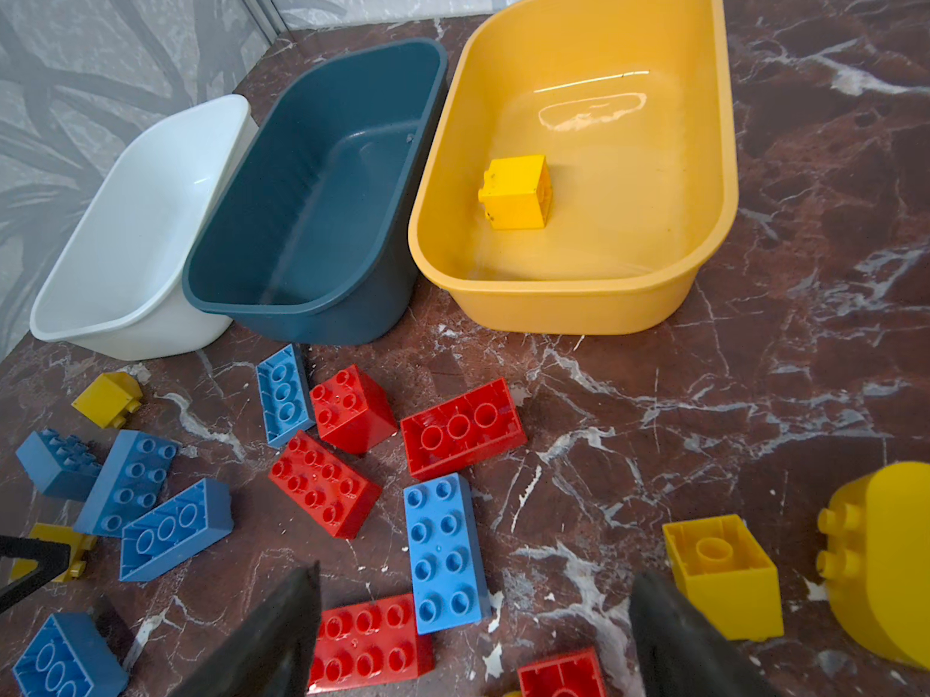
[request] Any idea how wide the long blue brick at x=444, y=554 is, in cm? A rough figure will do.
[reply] 3
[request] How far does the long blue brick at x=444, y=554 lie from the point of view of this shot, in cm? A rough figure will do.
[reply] 20
